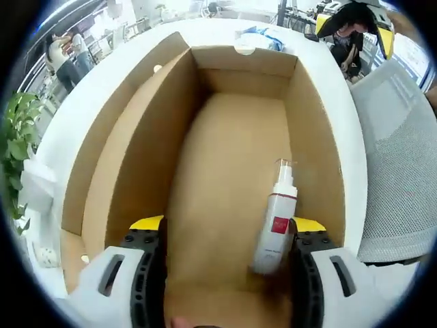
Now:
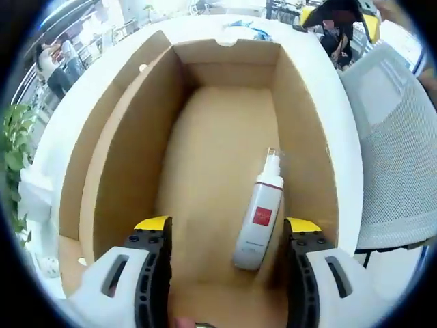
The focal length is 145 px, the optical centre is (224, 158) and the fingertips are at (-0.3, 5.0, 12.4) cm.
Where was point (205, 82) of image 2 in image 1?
[220, 88]
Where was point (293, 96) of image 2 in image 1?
[308, 108]
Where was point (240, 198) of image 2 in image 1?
[253, 204]
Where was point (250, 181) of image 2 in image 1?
[264, 190]
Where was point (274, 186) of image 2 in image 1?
[289, 196]
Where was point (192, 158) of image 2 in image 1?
[207, 163]
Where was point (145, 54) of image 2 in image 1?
[160, 54]
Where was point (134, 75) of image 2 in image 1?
[148, 75]
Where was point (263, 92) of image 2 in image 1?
[277, 103]
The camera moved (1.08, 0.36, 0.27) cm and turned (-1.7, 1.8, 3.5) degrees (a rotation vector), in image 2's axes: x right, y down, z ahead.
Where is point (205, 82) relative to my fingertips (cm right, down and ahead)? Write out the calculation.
In image 1: (220, 88)
Lens distortion: small
With the camera's turn undone = (220, 88) rotated by (1.7, -1.8, -3.5) degrees = (211, 83)
Parallax in x = 211 - 205 = 6 px, too small to triangulate
Depth by eye ≈ 21.2 cm
Right of the camera ≈ -3.2 cm
Down from the camera ≈ -12.5 cm
From the fingertips = (right, down, depth) - fingertips = (-3.2, -12.5, 21.2) - (-0.3, 5.0, 12.4) = (-2.9, -17.5, 8.8) cm
Between the fingers? no
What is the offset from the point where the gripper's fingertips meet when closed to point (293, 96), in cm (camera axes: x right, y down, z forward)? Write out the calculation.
In image 1: (308, 108)
Lens distortion: too large to triangulate
Depth by eye ≈ 13.2 cm
Right of the camera ≈ 7.3 cm
Down from the camera ≈ -6.7 cm
From the fingertips = (right, down, depth) - fingertips = (7.3, -6.7, 13.2) - (-0.3, 5.0, 12.4) = (7.6, -11.7, 0.8) cm
Between the fingers? no
